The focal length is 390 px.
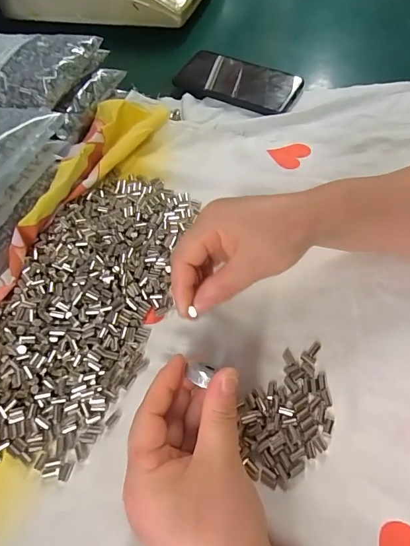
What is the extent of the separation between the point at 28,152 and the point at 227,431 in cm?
28.3

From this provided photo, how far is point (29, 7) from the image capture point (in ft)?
1.992

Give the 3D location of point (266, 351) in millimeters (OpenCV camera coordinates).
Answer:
(48, 60, 308)

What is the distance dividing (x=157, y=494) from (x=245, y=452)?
82mm

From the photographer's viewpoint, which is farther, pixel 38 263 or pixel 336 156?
pixel 336 156

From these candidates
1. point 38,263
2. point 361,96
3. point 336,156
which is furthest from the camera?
point 361,96

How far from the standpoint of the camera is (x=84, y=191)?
0.401m

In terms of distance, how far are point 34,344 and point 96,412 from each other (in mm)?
73

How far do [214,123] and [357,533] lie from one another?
1.306ft

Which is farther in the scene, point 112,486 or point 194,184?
point 194,184

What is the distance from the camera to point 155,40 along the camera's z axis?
0.614 meters

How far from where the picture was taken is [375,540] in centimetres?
24.1

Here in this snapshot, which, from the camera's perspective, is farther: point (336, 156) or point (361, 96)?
point (361, 96)

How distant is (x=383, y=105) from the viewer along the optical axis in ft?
1.438

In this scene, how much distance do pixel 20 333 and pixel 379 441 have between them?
27.5 centimetres

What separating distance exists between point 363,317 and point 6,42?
1.524 ft

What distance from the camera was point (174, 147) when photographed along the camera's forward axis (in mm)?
437

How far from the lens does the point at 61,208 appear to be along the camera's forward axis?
1.283 feet

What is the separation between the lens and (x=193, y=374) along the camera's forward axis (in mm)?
244

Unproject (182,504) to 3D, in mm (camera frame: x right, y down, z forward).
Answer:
(-10, 113, 207)

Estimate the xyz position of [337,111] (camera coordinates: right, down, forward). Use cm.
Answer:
(15.9, -19.5, 44.0)

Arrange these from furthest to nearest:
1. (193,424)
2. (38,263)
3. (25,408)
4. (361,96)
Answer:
(361,96) → (38,263) → (25,408) → (193,424)

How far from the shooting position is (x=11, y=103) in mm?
380
